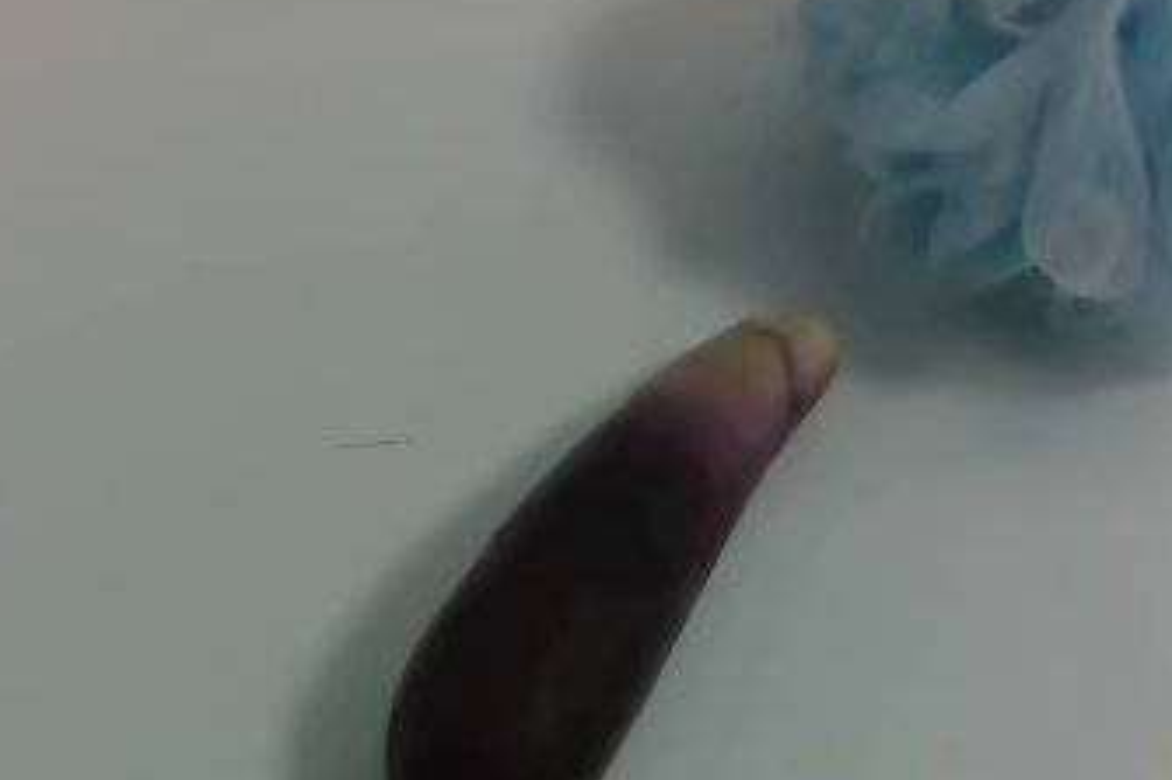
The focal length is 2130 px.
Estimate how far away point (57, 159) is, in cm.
50.0
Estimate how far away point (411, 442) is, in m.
0.457
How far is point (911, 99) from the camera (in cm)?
43.2
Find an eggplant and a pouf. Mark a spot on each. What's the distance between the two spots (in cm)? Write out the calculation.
Eggplant: at (582, 610), depth ≈ 38.7 cm
Pouf: at (1124, 47), depth ≈ 40.6 cm
Difference in the image plane ≈ 14.9 cm
Depth difference = 40.6 - 38.7 = 1.9 cm
Straight-line distance = √(difference in the image plane² + depth difference²) = √(14.9² + 1.9²) = 15.0 cm
